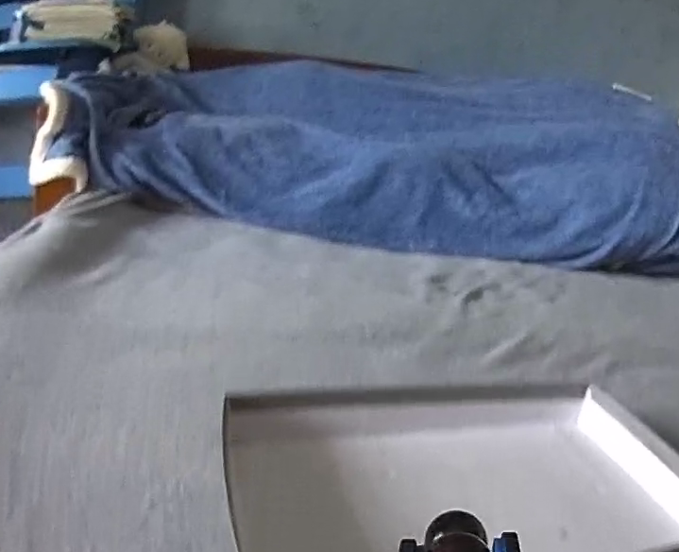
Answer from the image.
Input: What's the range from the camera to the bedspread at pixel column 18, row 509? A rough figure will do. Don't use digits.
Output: Two hundred eighty-five millimetres.
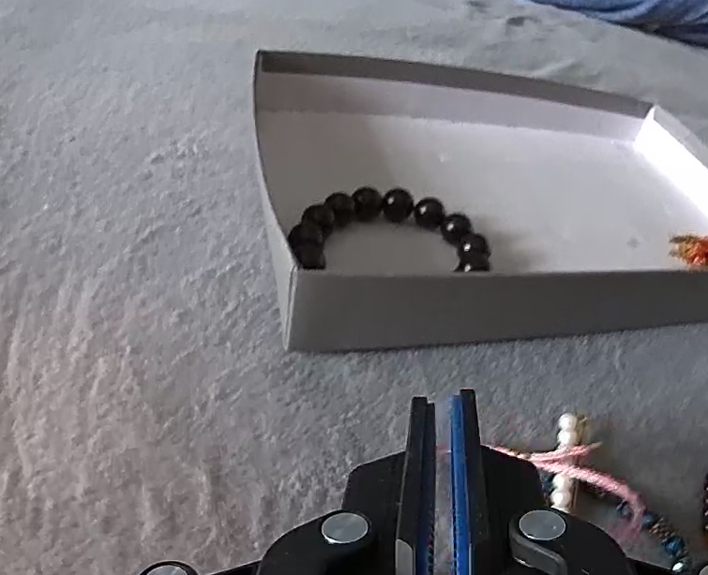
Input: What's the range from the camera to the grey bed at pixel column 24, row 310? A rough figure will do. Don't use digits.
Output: One hundred eighty-four millimetres.
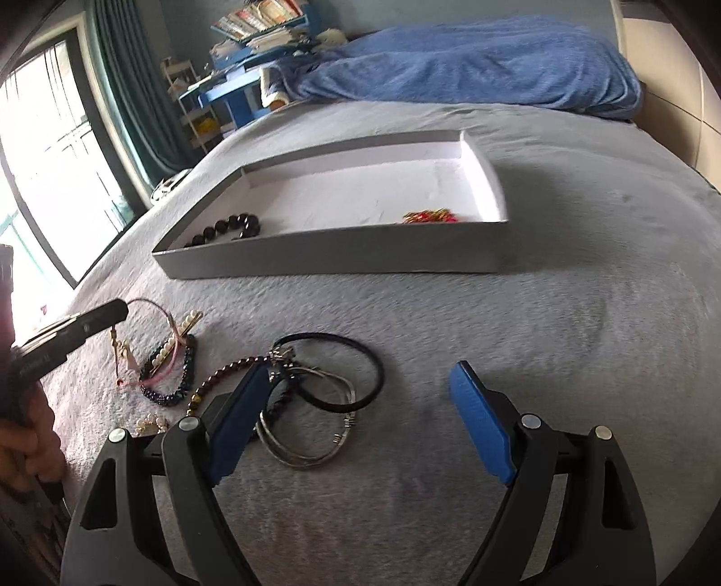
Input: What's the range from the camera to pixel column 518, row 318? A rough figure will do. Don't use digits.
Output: One hundred thirty-one millimetres.
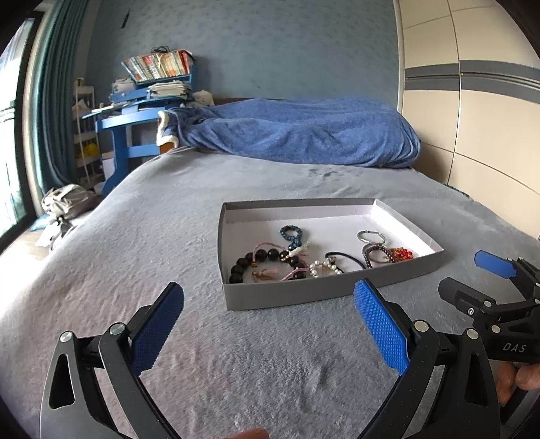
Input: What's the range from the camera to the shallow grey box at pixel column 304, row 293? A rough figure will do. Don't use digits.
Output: One hundred ninety millimetres.
